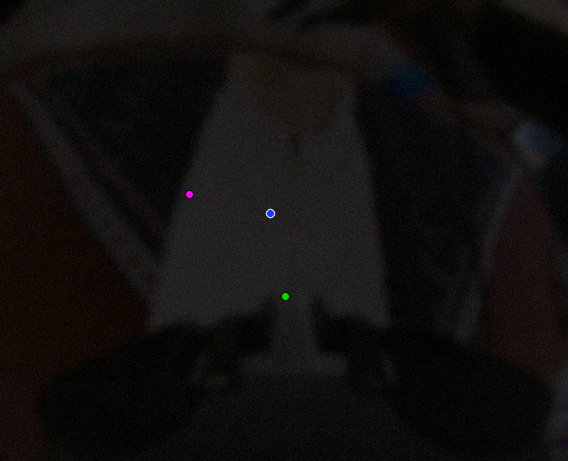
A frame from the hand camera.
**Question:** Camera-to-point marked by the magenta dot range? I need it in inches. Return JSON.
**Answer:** {"result_in": 7.9}

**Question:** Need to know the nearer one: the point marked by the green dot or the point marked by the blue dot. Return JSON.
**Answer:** {"result": "point marked by the green dot"}

